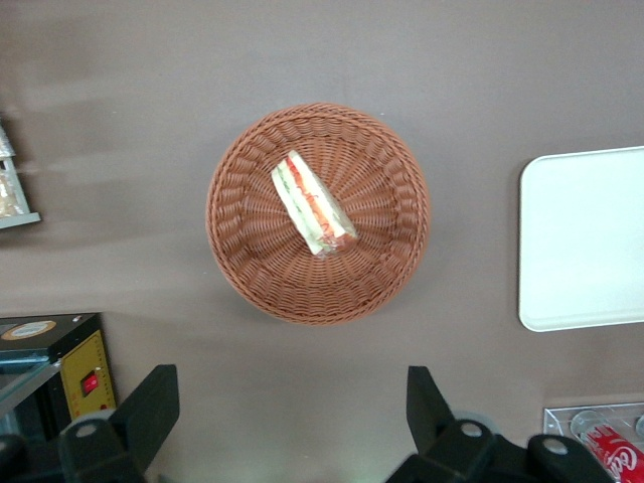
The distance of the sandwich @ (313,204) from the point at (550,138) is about 355mm.
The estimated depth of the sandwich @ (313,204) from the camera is 461mm.
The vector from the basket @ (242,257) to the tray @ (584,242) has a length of 501mm.
